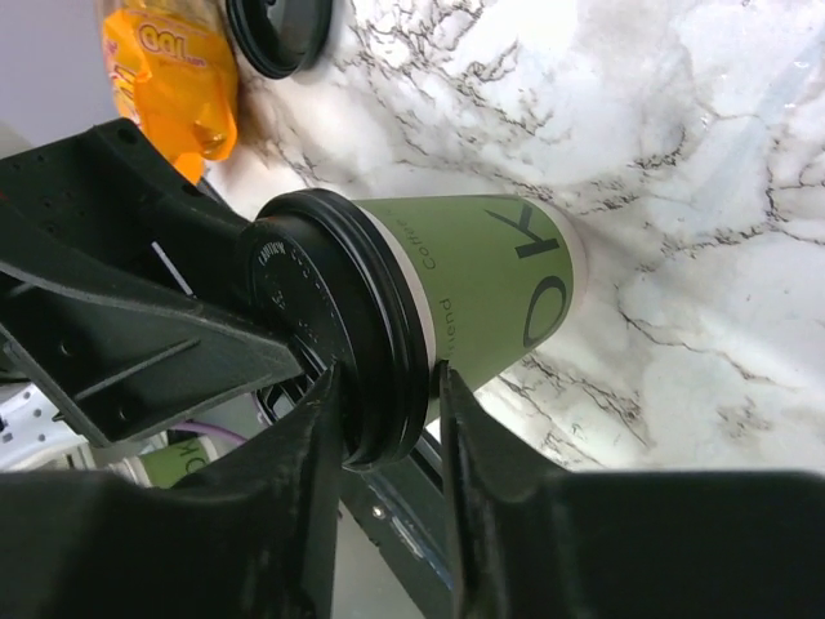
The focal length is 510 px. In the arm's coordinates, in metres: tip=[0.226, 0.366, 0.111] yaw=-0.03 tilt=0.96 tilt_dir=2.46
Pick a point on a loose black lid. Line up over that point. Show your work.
Loose black lid: pixel (277, 26)
Going straight down, the gripper lands at: (556, 313)
Offset right in the picture: about -0.217 m
Offset up in the picture: about 0.131 m
Picture right, in the arm's axes = (cos(yaw), sin(yaw)) = (cos(-0.03), sin(-0.03)) = (1.000, -0.030)
Picture up, in the arm's axes = (-sin(yaw), cos(yaw)) = (0.030, 1.000)
Move = offset right * picture right + offset up * picture up = -0.217 * (1.000, -0.030) + 0.131 * (0.030, 1.000) = (-0.213, 0.138) m
Goal = tip + move = (0.226, 0.366) + (-0.213, 0.138) = (0.013, 0.504) m
Distance to move = sqrt((-0.213)^2 + 0.138^2) = 0.254 m
Lined up already (within 0.02 m)? 0.254 >= 0.02, so no
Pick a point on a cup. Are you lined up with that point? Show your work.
Cup: pixel (490, 277)
Going straight down, the gripper lands at: (556, 313)
Offset right in the picture: about 0.005 m (measured in the arm's xy plane; from this camera angle, the point appears left of the landing spot)
Offset up in the picture: about 0.025 m
Picture right, in the arm's axes = (cos(yaw), sin(yaw)) = (cos(-0.03), sin(-0.03)) = (1.000, -0.030)
Picture up, in the arm's axes = (-sin(yaw), cos(yaw)) = (0.030, 1.000)
Move = offset right * picture right + offset up * picture up = 0.005 * (1.000, -0.030) + 0.025 * (0.030, 1.000) = (0.006, 0.025) m
Goal = tip + move = (0.226, 0.366) + (0.006, 0.025) = (0.232, 0.391) m
Distance to move = sqrt(0.006^2 + 0.025^2) = 0.026 m
Lined up (within 0.02 m)? 0.026 >= 0.02, so no
